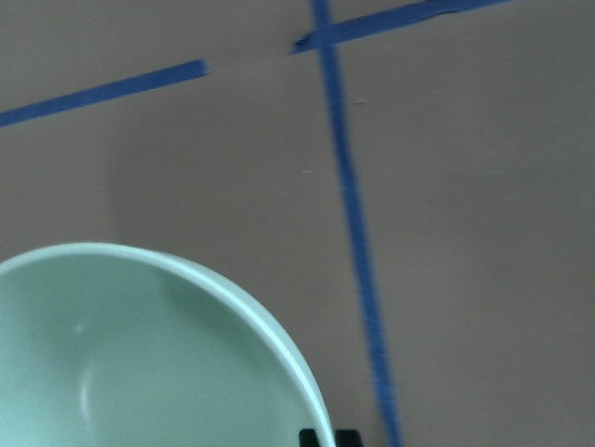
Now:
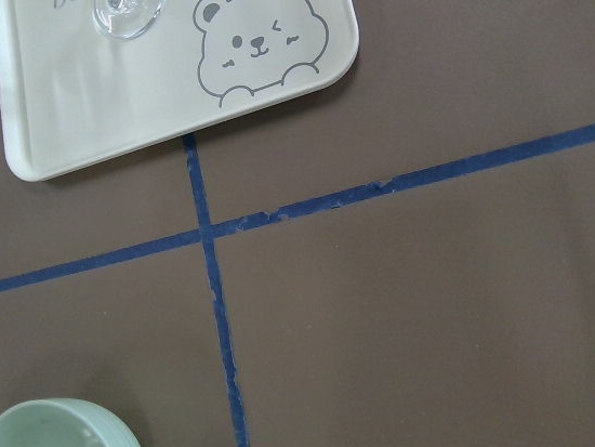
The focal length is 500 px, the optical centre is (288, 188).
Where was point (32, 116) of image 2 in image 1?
out of view
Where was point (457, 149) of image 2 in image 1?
[17, 97]
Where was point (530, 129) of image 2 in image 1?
[66, 84]
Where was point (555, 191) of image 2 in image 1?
[79, 143]
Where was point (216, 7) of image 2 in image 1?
out of view
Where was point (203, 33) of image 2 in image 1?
out of view
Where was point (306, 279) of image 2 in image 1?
out of view
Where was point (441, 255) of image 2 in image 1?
[4, 193]
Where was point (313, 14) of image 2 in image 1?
out of view
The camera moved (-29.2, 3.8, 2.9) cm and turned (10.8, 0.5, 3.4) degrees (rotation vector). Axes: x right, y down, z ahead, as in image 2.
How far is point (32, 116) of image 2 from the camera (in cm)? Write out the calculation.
Match in image 1: out of view, so can't triangulate
Estimated depth ≈ 42.9 cm
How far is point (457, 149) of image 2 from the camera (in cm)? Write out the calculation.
Match in image 1: (17, 97)
Lens distortion: small
Without the rotation = (17, 97) rotated by (-10.8, -0.5, -3.4) degrees = (13, 208)
Shift in x = 13 - 457 = -444 px
Pixels from centre = 13 - 288 = -275 px
Depth = (focal length * move right - pixels from centre * move ahead) / shift = (500 * (-29.2) - (-275) * 2.9) / (-444) = (-14600 - (-797.5)) / (-444) = -13802.5 / (-444) = 31.1 cm
